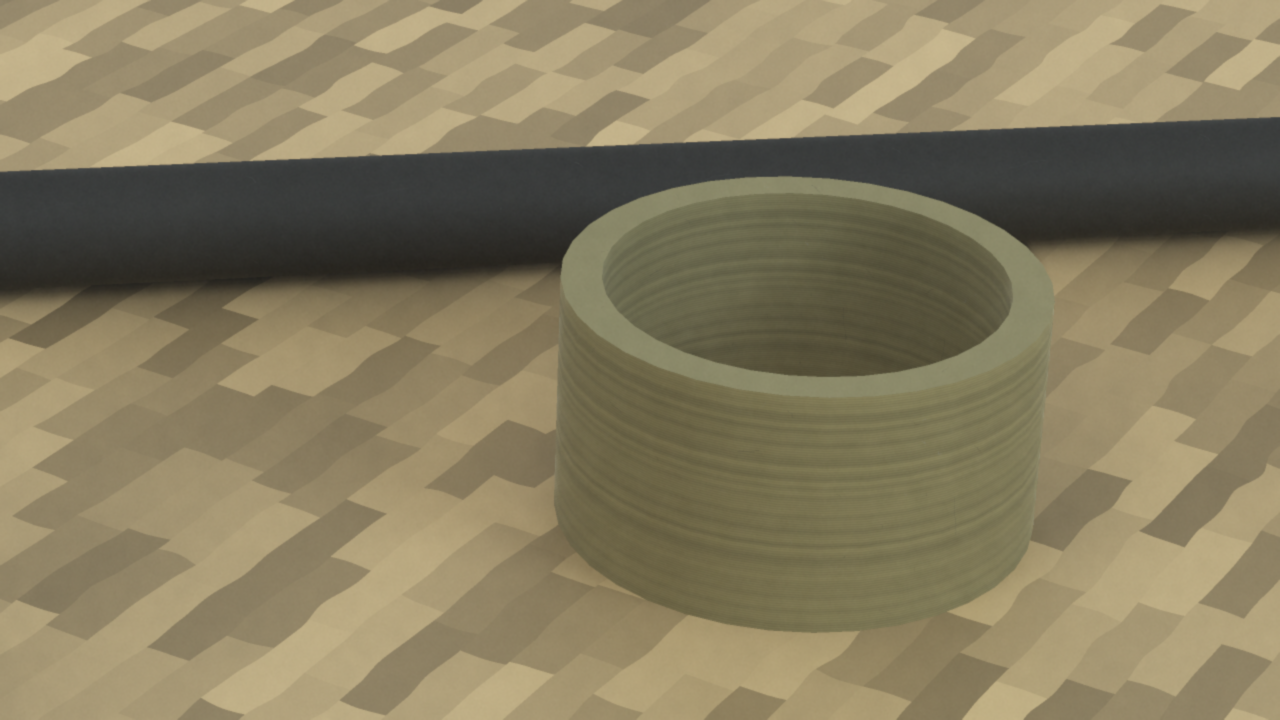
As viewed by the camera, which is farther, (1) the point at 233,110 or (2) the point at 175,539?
(1) the point at 233,110

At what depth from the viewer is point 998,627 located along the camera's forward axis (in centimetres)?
67.6

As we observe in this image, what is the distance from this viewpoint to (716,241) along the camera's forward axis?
725 mm

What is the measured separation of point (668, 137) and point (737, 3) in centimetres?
8.5

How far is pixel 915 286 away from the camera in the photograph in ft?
2.377

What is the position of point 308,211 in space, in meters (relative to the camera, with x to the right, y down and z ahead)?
(-0.069, -0.031, 0.775)

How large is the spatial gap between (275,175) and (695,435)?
155mm

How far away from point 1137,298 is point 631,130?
5.27 inches

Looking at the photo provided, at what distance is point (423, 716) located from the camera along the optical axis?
643 mm

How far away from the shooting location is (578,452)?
0.685m

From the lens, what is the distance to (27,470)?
0.714 meters

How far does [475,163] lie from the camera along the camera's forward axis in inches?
30.91

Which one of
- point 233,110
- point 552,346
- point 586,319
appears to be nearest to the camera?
point 586,319

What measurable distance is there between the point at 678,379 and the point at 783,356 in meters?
0.087

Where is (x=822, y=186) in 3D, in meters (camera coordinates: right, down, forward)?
(0.035, -0.034, 0.727)

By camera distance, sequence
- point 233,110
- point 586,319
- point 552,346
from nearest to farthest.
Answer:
point 586,319 → point 552,346 → point 233,110

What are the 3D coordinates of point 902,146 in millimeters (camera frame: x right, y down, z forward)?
(56, -46, 801)

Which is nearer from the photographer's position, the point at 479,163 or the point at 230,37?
the point at 479,163

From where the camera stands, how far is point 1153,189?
807 millimetres

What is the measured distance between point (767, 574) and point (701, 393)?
37 millimetres

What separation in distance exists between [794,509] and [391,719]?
3.17 inches

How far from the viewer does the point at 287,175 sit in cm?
77.7

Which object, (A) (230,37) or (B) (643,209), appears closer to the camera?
(B) (643,209)
